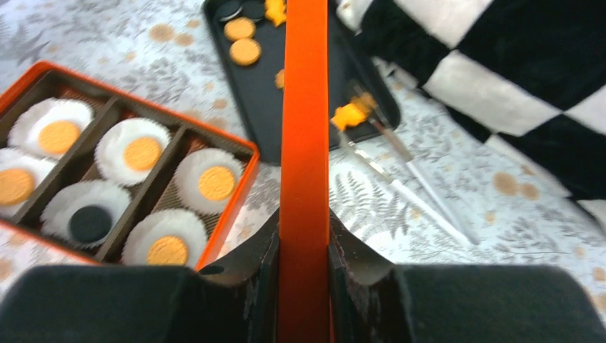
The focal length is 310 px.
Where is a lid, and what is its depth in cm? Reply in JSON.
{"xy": [304, 107], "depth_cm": 11.6}
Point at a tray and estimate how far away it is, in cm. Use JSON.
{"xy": [265, 121], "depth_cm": 47.3}
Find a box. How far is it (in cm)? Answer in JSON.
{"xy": [231, 201], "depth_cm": 36.6}
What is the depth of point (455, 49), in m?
0.39
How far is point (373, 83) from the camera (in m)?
0.51
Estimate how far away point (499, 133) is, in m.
0.47
